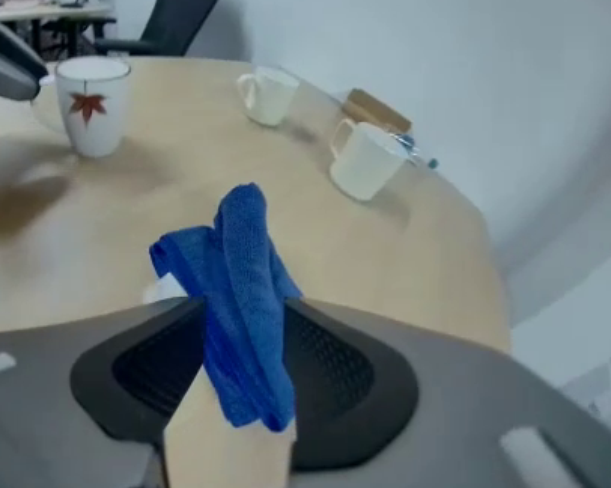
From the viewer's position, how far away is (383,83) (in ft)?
2.158

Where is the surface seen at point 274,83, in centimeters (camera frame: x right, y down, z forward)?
(-4.0, -25.7, 30.5)

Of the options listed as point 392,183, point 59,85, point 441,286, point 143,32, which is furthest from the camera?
point 143,32

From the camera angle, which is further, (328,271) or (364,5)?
(364,5)

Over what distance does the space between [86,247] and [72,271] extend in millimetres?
23

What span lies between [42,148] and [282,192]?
0.299 meters

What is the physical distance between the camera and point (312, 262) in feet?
0.798

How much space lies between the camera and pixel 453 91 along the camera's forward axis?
0.574 m

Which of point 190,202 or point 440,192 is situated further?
point 440,192

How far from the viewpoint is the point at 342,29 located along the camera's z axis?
590mm

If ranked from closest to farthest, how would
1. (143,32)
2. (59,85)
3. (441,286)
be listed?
(59,85)
(441,286)
(143,32)

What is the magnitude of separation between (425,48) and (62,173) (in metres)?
0.926

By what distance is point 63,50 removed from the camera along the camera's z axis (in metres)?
0.934

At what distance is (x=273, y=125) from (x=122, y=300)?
0.370 meters

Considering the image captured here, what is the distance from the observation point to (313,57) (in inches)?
27.32

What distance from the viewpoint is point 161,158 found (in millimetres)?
213

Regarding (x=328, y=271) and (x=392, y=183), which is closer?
(x=328, y=271)

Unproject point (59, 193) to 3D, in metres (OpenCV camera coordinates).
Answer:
(-0.222, -0.033, 0.128)

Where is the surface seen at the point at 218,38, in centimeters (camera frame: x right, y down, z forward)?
(-38.9, -101.6, 77.0)

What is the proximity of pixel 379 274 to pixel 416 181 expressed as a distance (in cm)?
37.8

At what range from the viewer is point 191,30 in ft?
1.822

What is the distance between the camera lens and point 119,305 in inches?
5.08

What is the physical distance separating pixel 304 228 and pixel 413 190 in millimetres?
357
